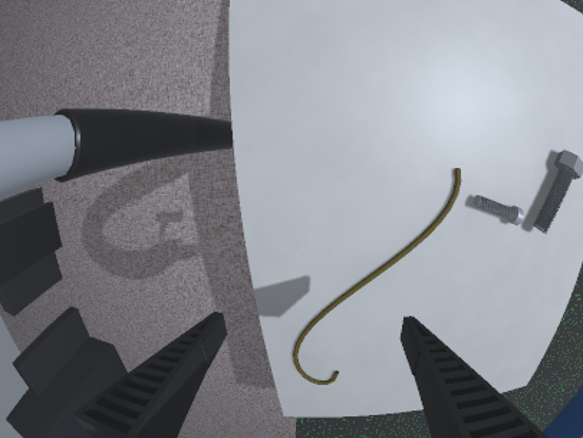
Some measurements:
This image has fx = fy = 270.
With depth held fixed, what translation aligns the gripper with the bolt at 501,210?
right 17.6 centimetres, then up 5.7 centimetres

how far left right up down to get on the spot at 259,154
left 5.2 centimetres, then up 9.9 centimetres

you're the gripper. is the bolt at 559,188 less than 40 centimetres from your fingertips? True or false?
true

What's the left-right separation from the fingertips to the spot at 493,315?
right 21.7 centimetres

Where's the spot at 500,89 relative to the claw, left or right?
right

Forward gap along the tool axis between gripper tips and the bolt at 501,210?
9.8 centimetres

